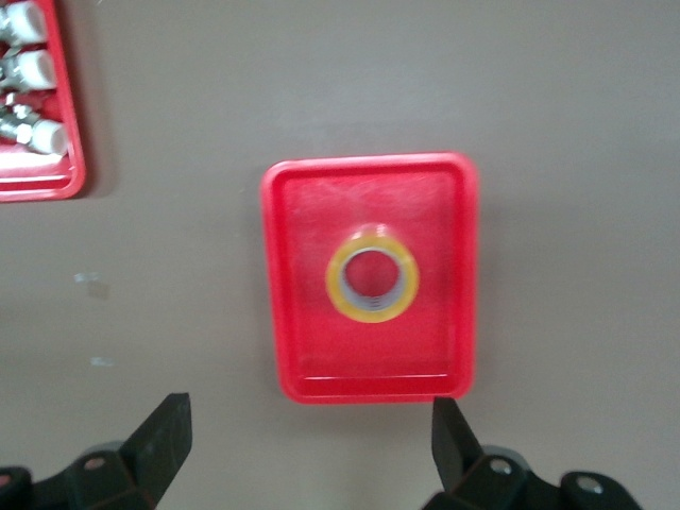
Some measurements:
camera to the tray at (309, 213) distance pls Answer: 54.0 cm.
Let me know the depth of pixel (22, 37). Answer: 47.1 cm.
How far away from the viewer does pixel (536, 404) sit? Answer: 58.6 cm.
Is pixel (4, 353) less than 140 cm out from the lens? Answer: Yes.
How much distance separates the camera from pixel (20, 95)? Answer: 49.0 cm.
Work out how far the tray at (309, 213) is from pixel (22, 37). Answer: 38.6 cm.
